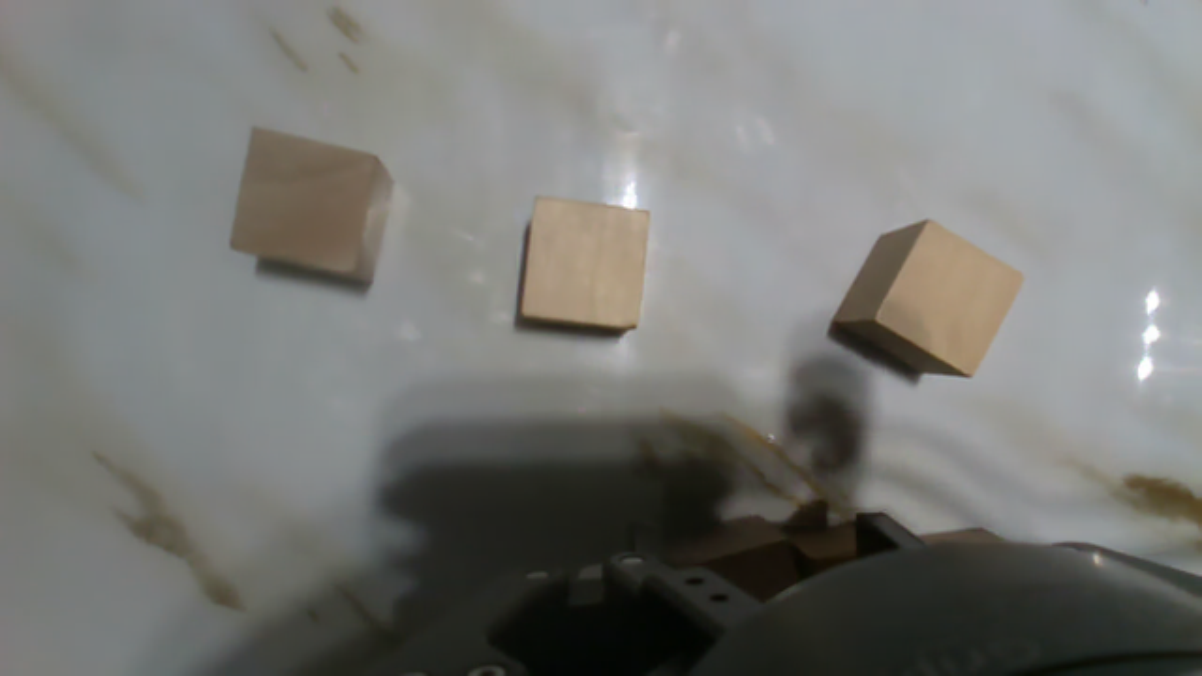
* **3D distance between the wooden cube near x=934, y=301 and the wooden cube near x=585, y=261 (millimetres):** 90
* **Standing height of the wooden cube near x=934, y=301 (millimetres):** 30
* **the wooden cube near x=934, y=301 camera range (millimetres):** 217
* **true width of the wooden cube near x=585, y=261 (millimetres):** 29
